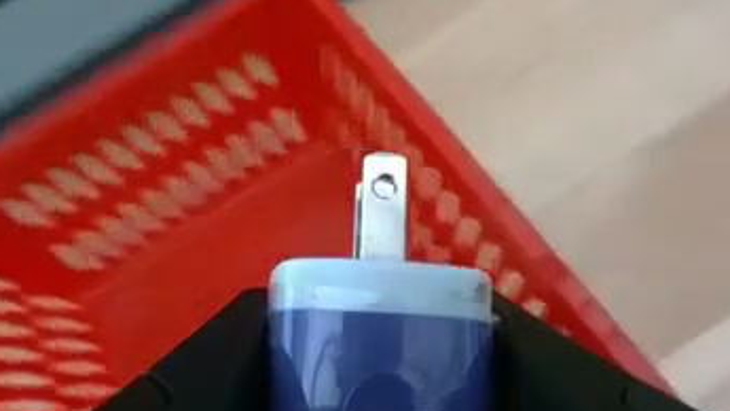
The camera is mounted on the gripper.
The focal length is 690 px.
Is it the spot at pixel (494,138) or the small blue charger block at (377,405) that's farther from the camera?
The spot at pixel (494,138).
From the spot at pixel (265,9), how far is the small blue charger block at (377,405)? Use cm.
Approx. 11.2 centimetres.
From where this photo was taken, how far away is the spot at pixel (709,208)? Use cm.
Approx. 18.5 centimetres.
